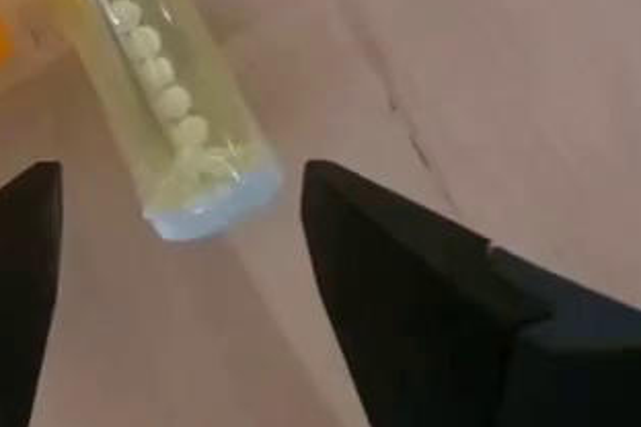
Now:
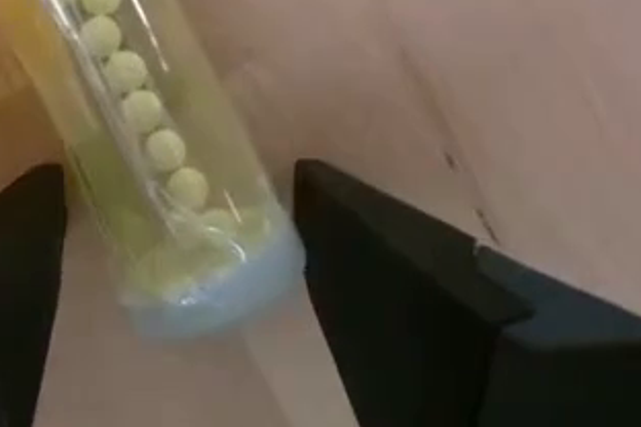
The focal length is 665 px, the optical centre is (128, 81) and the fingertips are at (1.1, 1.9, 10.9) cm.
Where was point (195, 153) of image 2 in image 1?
[198, 103]
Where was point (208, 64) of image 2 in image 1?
[208, 33]
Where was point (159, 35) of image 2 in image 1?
[171, 12]
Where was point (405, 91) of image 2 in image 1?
[357, 48]
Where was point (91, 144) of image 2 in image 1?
[126, 95]
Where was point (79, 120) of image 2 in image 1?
[115, 76]
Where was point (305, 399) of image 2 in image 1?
[282, 289]
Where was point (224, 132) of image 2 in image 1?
[221, 87]
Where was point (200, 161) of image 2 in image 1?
[202, 109]
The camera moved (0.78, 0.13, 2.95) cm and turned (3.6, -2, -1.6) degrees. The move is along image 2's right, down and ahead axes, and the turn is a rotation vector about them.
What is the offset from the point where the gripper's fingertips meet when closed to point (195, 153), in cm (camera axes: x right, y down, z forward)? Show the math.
Same point in image 1: (198, 103)
Lens distortion: small
With the camera's turn undone = (198, 103) rotated by (-3.6, 2, 1.6) degrees = (221, 147)
Disparity in x = 221 - 195 = 26 px
Pixels from centre = 221 - 128 = 93 px
Depth = (focal length · move right - pixels from centre · move ahead) / disparity = (665 · 0.78 - 93 · 2.95) / 26 = (518.7 - 274.35) / 26 = 244.35 / 26 = 9.4 cm
Right of the camera = (x - centre x) · depth / focal length = (195 - 128) · 9.4 / 665 = 0.9 cm
Down from the camera = (y - centre y) · depth / focal length = (153 - 81) · 9.4 / 665 = 1.0 cm
From the fingertips = (right, down, depth) - fingertips = (0.9, 1.0, 9.4) - (1.1, 1.9, 10.9) = (-0.2, -0.9, -1.5) cm
Between the fingers? maybe
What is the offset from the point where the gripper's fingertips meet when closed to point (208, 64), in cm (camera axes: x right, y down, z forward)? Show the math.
Same point in image 1: (208, 33)
Lens distortion: small
With the camera's turn undone = (208, 33) rotated by (-3.6, 2, 1.6) degrees = (232, 77)
Disparity in x = 232 - 208 = 24 px
Pixels from centre = 232 - 128 = 104 px
Depth = (focal length · move right - pixels from centre · move ahead) / disparity = (665 · 0.78 - 104 · 2.95) / 24 = (518.7 - 306.8) / 24 = 211.9 / 24 = 8.8 cm
Right of the camera = (x - centre x) · depth / focal length = (208 - 128) · 8.8 / 665 = 1.1 cm
Down from the camera = (y - centre y) · depth / focal length = (64 - 81) · 8.8 / 665 = -0.2 cm
From the fingertips = (right, down, depth) - fingertips = (1.1, -0.2, 8.8) - (1.1, 1.9, 10.9) = (0.0, -2.1, -2.1) cm
Between the fingers? no
